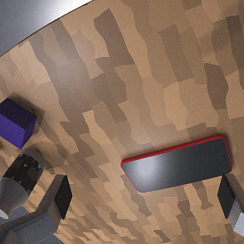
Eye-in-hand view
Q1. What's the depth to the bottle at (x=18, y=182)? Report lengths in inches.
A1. 11.0

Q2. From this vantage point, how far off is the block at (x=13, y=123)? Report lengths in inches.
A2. 10.4

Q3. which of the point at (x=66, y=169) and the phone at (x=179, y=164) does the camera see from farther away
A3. point at (x=66, y=169)

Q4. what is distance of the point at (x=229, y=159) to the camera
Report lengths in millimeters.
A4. 256

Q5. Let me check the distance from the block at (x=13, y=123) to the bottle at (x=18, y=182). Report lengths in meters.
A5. 0.086

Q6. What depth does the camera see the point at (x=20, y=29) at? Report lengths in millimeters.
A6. 1163

